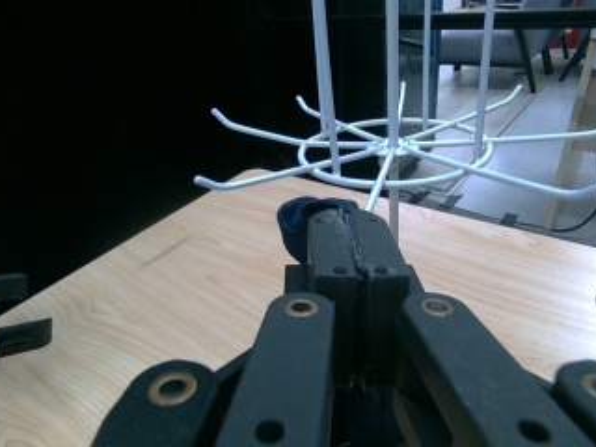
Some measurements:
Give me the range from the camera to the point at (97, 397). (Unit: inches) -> 13.7 inches
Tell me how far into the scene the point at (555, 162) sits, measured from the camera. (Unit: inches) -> 73.4 inches
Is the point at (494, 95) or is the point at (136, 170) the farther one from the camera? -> the point at (494, 95)
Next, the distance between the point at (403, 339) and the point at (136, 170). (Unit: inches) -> 45.4 inches
